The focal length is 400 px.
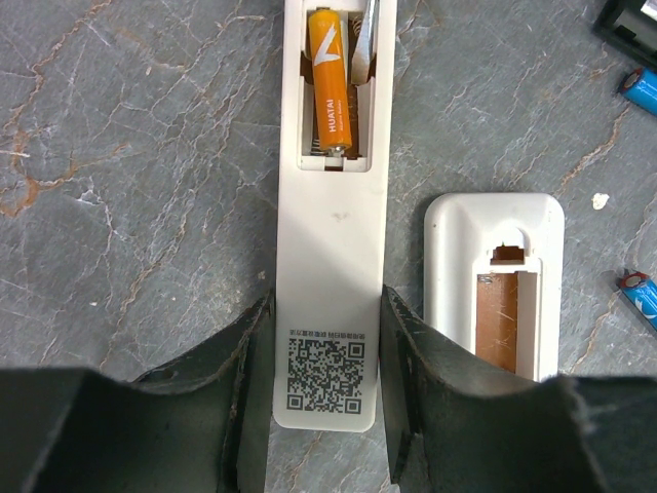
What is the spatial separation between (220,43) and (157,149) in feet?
0.14

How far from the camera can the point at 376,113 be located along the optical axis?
126 mm

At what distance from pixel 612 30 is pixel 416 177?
0.09 m

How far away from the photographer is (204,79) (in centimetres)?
14.3

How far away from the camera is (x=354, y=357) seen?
137 mm

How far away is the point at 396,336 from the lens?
0.10 meters

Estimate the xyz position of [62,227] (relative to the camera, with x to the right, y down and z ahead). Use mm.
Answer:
(-99, -7, 144)

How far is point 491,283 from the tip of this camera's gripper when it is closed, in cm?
6.1

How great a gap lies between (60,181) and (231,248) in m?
0.07

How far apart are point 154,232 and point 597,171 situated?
17.2cm

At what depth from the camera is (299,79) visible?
12.8 centimetres

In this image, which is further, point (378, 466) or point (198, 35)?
point (378, 466)

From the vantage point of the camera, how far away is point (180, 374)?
0.07m

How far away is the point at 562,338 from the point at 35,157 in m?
0.21

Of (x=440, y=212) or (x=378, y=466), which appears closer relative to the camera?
(x=440, y=212)

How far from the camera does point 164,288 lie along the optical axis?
149mm

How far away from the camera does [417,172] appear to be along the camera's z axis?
0.499 feet

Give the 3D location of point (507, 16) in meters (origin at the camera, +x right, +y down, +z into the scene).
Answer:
(0.064, -0.086, 0.149)

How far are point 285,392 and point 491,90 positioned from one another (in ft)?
0.44

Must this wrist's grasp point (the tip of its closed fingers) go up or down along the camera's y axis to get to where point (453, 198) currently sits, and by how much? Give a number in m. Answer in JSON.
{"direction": "up", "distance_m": 0.036}

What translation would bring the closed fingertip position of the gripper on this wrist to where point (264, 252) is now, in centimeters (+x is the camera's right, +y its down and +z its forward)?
(-2.4, -1.8, 0.1)

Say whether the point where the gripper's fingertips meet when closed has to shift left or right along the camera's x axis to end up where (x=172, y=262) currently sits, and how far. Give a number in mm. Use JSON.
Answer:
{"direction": "left", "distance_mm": 58}

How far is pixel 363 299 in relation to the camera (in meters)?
0.13

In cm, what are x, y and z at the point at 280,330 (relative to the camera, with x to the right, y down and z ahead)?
(-1.8, 2.8, 13.6)

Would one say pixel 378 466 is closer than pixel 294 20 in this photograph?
No
